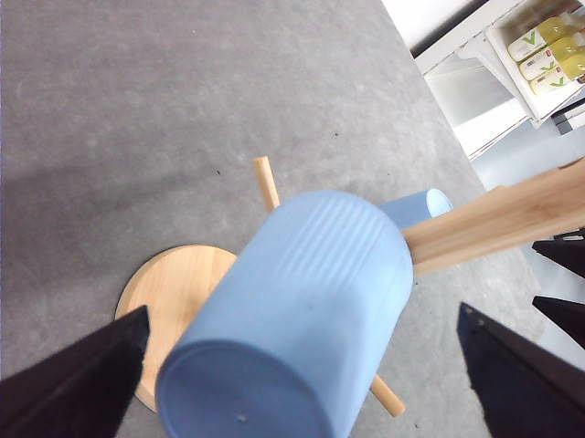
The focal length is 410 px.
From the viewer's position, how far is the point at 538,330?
0.78m

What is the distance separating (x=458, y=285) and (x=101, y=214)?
53.2cm

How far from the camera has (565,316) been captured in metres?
0.38

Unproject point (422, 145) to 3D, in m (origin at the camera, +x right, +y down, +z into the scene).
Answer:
(0.217, -0.134, 0.762)

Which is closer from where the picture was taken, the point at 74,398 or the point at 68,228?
the point at 74,398

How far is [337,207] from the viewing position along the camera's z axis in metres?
0.18

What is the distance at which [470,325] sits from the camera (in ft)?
0.36

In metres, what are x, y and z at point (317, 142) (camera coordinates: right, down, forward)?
(0.018, -0.105, 0.574)

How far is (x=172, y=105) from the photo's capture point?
1.461 feet

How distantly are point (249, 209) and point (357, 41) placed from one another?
0.46 m

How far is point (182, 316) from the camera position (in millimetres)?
355

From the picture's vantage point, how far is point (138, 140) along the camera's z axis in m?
0.41

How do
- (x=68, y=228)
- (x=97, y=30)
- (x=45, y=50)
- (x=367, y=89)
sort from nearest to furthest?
(x=68, y=228) → (x=45, y=50) → (x=97, y=30) → (x=367, y=89)

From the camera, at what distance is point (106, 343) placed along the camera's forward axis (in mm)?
99

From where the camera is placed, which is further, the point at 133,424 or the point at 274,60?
the point at 274,60

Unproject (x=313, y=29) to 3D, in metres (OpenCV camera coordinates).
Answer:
(0.015, -0.305, 0.672)

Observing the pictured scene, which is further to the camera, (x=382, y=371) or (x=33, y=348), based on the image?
(x=382, y=371)

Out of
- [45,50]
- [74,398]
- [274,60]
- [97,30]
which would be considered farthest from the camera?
[274,60]

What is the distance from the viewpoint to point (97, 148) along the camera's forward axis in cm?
37.6

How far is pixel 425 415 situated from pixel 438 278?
0.668 ft

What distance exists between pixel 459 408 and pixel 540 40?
125.3cm

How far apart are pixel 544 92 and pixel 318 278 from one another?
5.164ft

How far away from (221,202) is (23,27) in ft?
0.78
